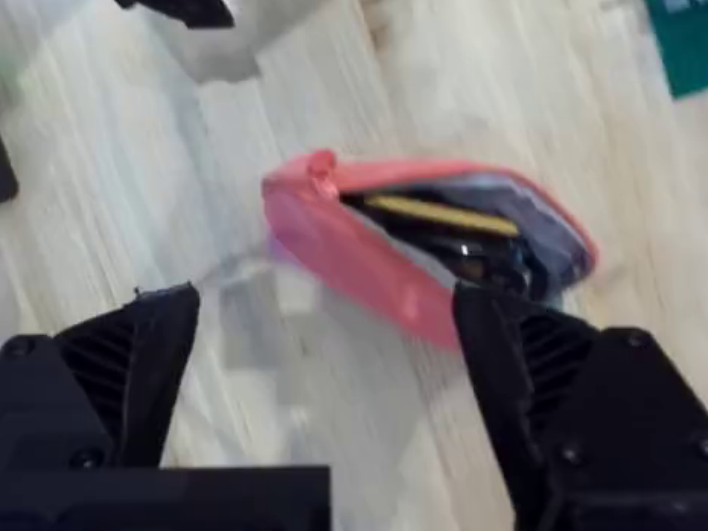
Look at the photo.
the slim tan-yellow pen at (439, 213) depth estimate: 39.2 cm
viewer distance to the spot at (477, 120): 42.4 cm
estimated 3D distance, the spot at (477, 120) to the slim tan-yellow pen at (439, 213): 8.6 cm
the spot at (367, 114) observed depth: 41.8 cm
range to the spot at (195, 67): 40.8 cm
